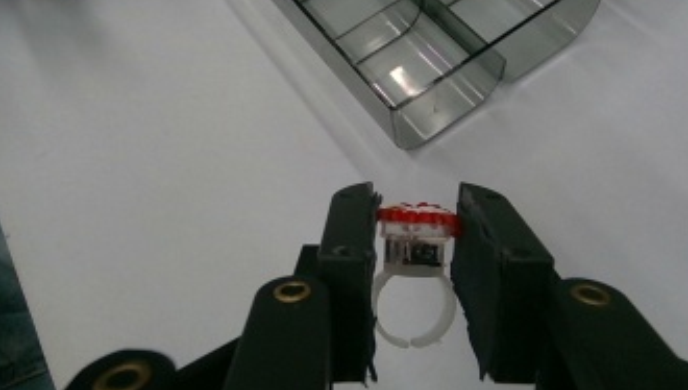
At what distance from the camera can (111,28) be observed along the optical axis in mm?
288

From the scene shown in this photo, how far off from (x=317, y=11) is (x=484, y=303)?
8.92 inches

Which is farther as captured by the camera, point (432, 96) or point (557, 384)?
point (432, 96)

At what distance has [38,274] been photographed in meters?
0.23

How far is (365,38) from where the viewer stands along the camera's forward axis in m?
0.25

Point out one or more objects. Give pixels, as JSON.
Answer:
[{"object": "red-topped white ring", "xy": [411, 249]}]

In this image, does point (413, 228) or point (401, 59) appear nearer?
point (413, 228)

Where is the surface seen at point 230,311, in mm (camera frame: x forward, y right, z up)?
(205, -50, -52)

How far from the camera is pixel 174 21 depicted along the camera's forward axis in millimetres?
281

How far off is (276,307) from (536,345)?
1.66 inches

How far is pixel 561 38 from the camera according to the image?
21.5 centimetres

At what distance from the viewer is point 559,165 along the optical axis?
20.2cm

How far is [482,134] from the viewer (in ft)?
0.70

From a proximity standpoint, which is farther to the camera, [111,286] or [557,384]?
[111,286]

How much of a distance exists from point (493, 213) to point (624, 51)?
0.19 metres

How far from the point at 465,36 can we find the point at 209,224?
0.15 meters

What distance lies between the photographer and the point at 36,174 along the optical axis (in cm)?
25.4

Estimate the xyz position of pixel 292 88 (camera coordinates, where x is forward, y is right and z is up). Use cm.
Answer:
(24.5, -2.7, 5.7)
